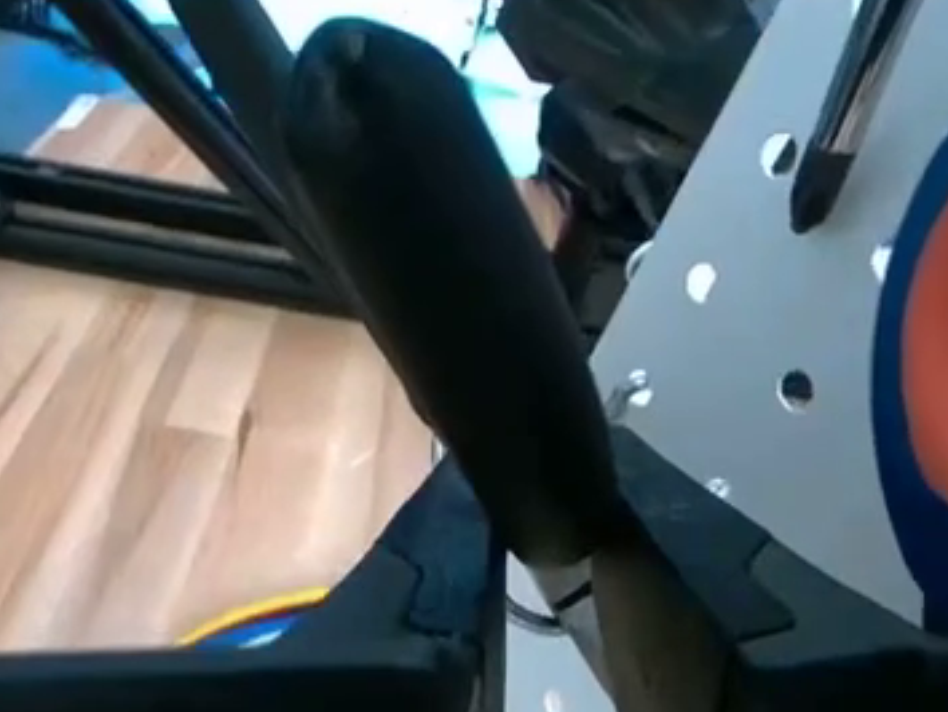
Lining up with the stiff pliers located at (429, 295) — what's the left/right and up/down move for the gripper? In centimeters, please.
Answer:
Move the gripper 1.3 centimetres left and 3.6 centimetres up.
